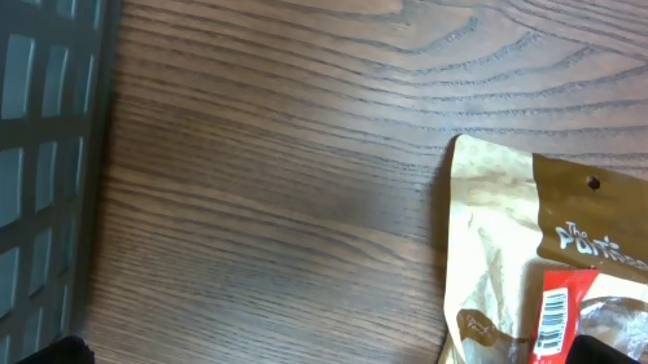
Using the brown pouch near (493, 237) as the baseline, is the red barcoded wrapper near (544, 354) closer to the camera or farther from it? Closer
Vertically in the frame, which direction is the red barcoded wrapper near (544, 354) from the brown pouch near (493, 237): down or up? Down
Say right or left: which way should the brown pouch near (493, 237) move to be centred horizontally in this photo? Left
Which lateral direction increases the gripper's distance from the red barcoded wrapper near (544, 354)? Left
